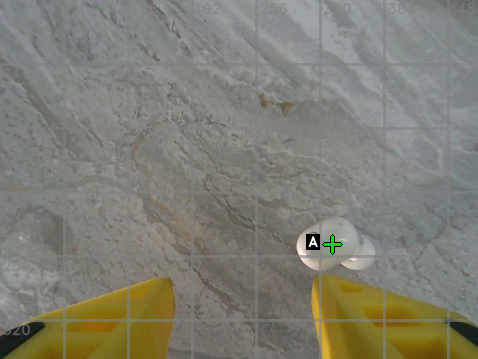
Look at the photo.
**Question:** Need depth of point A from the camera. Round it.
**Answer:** Roughly 10 cm.

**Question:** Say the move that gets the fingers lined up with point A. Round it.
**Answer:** You'd go 3 cm right and 1 cm up.

